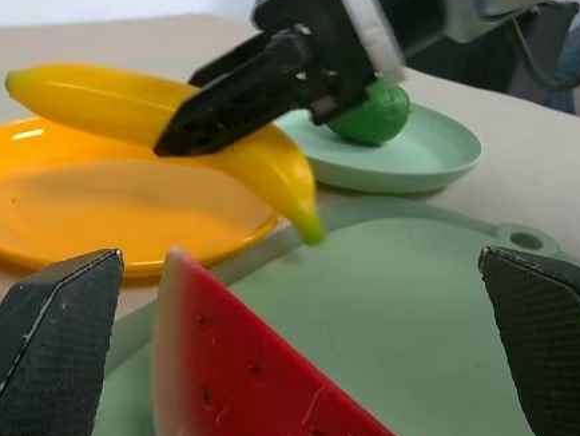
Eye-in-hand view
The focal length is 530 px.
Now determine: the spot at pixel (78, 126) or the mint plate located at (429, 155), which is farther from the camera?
mint plate located at (429, 155)

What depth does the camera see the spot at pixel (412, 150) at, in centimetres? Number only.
43.7

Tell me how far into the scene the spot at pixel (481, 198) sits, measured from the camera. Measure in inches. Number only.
15.4

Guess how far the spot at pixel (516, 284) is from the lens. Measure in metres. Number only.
0.094

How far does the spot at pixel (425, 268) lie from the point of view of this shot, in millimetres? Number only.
292

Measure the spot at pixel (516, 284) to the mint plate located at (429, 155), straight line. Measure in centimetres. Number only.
35.2

